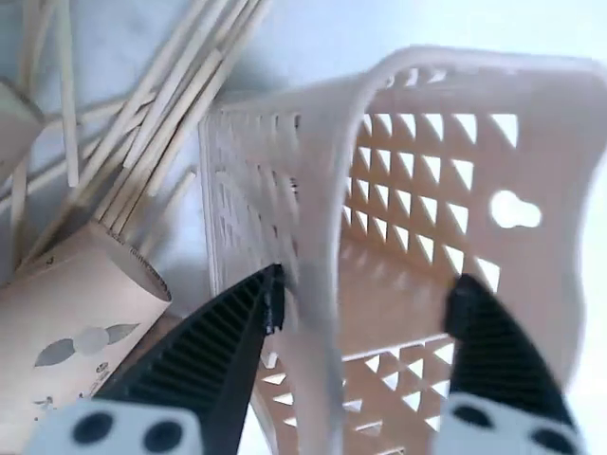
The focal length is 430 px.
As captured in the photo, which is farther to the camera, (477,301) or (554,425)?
(477,301)

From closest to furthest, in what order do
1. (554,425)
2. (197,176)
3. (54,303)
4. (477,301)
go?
(554,425)
(477,301)
(54,303)
(197,176)

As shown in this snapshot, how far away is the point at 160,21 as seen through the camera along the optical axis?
8.41 inches

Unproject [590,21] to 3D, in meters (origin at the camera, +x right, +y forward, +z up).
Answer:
(0.199, 0.291, 0.136)

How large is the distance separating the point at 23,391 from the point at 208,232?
11.0 centimetres

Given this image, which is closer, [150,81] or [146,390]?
[146,390]

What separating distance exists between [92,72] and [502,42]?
0.792 feet

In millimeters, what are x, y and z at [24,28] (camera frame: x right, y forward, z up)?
(-126, 197, 89)

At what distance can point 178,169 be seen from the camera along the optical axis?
0.23m

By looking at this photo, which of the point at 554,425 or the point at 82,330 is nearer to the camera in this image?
the point at 554,425

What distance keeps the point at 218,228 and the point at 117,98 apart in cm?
8.2

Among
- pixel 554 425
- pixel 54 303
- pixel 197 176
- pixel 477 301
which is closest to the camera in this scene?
pixel 554 425

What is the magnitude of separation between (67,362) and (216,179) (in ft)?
0.33

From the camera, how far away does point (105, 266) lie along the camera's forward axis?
7.35 inches

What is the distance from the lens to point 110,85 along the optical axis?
0.21 metres

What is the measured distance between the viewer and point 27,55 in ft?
0.66

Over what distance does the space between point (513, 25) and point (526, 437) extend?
0.909 ft

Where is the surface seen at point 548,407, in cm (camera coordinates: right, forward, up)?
(4.6, 8.0, -3.4)

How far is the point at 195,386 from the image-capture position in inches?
3.42

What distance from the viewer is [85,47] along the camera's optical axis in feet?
0.68

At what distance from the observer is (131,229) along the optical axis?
0.23m

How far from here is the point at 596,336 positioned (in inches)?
13.95

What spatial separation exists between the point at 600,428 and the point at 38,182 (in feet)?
1.56
